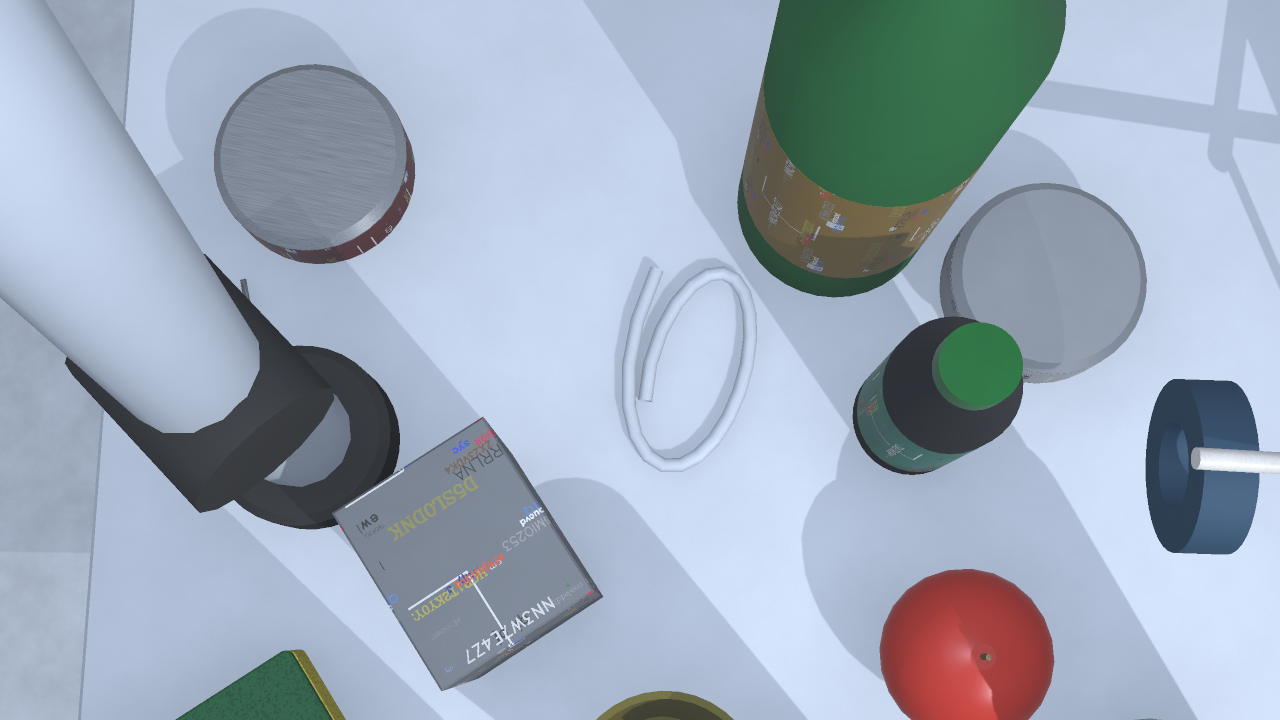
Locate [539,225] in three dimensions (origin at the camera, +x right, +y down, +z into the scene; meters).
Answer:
(-0.046, -0.062, 0.707)

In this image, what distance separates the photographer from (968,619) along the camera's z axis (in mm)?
615

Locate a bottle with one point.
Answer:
(939, 395)

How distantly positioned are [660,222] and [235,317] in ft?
0.950

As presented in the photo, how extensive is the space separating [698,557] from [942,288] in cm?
16.2

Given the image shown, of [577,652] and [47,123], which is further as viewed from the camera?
[577,652]

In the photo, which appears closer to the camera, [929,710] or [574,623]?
[929,710]

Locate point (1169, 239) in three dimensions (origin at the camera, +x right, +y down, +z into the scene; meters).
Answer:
(0.242, -0.055, 0.706)

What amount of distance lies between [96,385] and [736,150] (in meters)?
0.325

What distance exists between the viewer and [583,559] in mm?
682

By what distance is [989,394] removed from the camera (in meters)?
0.546

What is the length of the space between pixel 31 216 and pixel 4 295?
59 millimetres

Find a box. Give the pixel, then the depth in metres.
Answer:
(467,556), 0.552 metres

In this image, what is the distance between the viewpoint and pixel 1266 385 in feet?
2.278

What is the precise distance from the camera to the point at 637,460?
68.9 centimetres

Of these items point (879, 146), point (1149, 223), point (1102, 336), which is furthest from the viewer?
point (1149, 223)

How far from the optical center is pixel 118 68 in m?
1.676

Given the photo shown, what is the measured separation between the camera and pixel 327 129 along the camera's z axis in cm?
67.9

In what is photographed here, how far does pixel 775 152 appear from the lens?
56.3 centimetres
